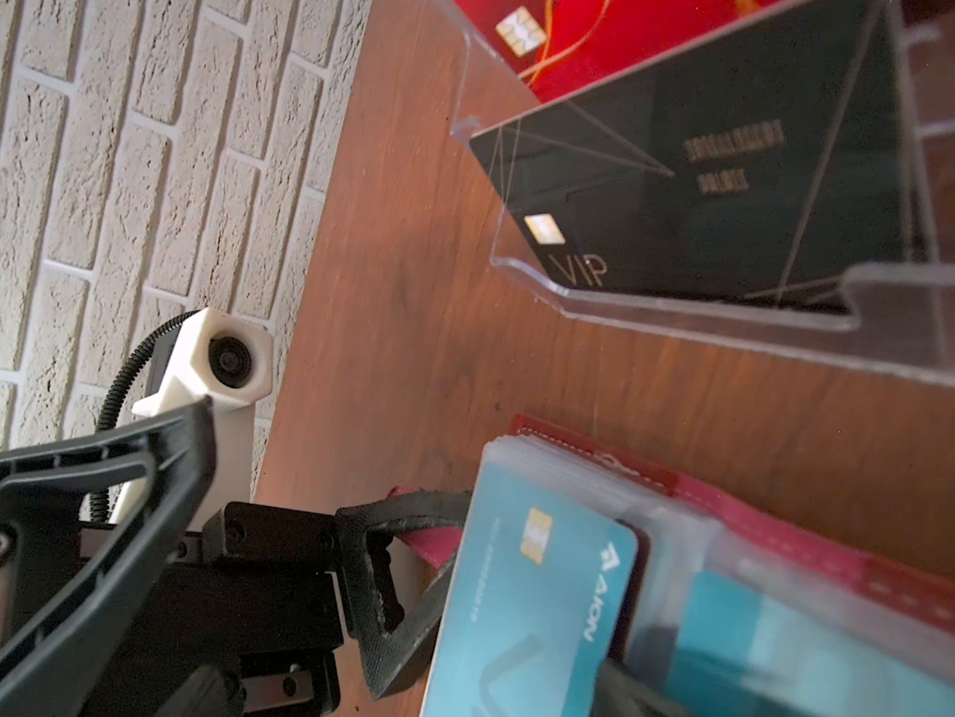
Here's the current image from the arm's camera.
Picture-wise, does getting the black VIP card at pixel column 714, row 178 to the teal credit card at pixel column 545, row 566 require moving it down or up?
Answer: Down
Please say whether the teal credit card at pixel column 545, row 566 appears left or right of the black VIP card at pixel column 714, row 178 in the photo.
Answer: Left
